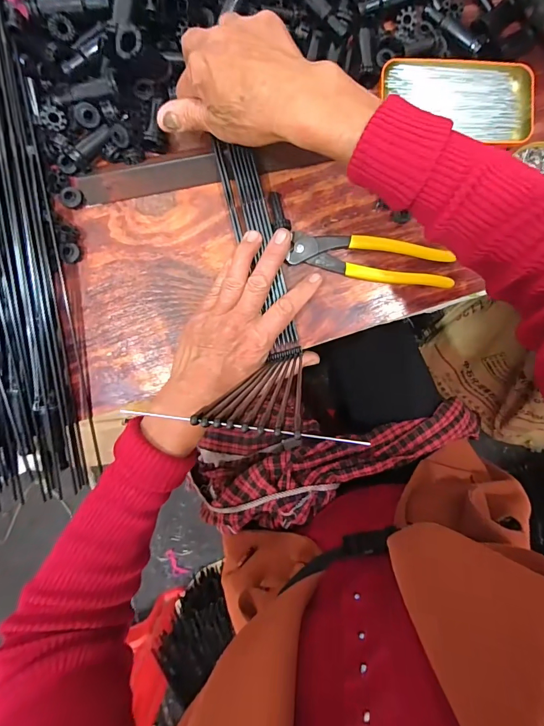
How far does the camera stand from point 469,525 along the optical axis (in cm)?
39.0

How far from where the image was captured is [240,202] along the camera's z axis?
13.36 inches

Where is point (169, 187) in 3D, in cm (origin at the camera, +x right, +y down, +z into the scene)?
(-9.6, -16.9, 35.4)

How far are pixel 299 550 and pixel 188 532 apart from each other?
898mm

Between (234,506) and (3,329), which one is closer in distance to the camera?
(3,329)

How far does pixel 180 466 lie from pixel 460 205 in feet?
0.966

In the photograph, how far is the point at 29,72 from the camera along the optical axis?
322 millimetres

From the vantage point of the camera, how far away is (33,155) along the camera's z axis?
33.8 cm

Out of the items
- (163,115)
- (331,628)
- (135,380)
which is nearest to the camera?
(331,628)

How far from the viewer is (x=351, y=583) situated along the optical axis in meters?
0.300

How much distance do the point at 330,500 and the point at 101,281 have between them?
1.195ft

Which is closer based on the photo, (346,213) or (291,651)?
(291,651)

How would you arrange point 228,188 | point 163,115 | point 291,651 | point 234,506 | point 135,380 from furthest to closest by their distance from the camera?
point 234,506, point 135,380, point 228,188, point 163,115, point 291,651

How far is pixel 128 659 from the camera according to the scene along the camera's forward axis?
1.106ft

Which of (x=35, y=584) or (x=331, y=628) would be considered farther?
(x=35, y=584)

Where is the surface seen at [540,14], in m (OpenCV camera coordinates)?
(0.247, -0.321, 0.288)

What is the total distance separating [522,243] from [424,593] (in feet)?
0.697

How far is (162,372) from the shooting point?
15.01 inches

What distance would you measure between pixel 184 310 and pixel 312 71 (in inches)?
9.05

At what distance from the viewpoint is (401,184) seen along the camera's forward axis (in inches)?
8.58

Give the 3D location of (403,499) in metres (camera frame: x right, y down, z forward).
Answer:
(0.150, 0.149, 0.419)

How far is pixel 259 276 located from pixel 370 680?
28.2cm

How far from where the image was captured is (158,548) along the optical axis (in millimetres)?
1231
